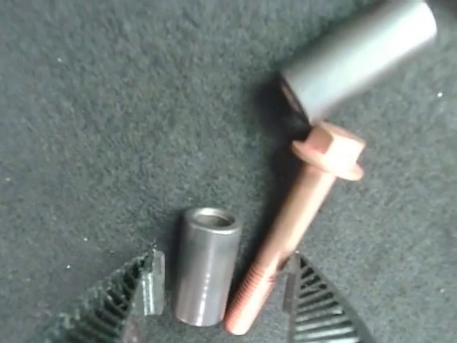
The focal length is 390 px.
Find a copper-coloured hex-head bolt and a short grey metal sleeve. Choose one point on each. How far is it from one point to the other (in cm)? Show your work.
Copper-coloured hex-head bolt: pixel (295, 230), depth ≈ 12.9 cm
Short grey metal sleeve: pixel (208, 266), depth ≈ 12.8 cm
Gap in the image plane ≈ 3.1 cm
Depth gap = 12.9 - 12.8 = 0.1 cm
Straight-line distance = √(gap in the image plane² + depth gap²) = √(3.1² + 0.1²) = 3.1 cm
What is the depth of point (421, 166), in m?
0.130
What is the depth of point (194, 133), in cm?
12.8
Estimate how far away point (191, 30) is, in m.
0.118
